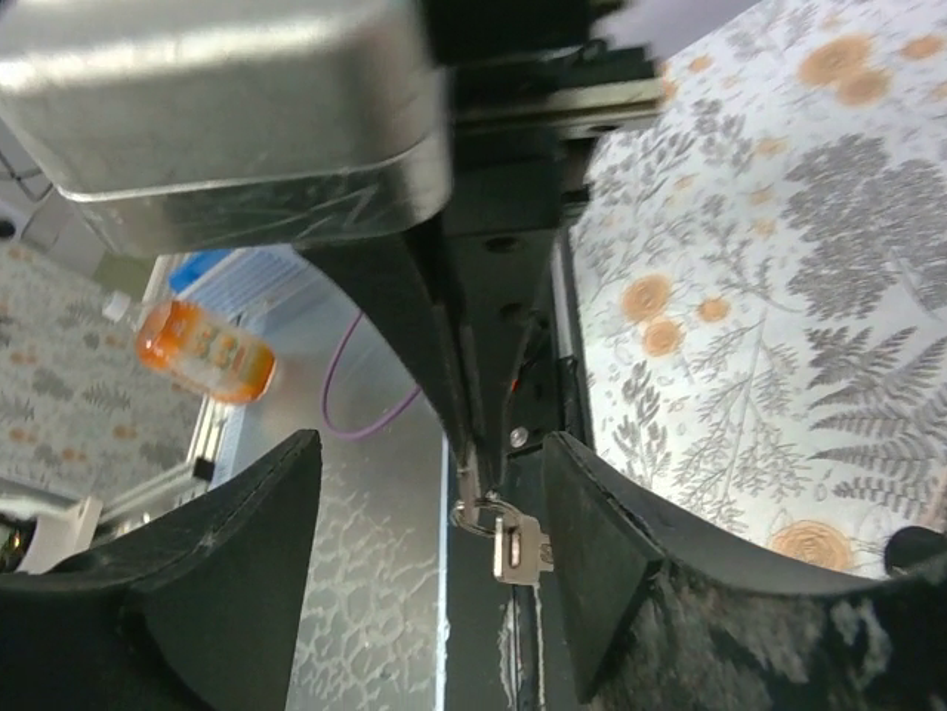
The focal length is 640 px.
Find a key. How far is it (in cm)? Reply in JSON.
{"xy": [523, 547], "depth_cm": 17.7}
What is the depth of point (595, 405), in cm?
46.6
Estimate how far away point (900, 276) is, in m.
0.37
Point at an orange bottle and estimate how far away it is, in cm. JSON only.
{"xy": [218, 359], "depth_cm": 74.8}
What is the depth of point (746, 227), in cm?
45.0
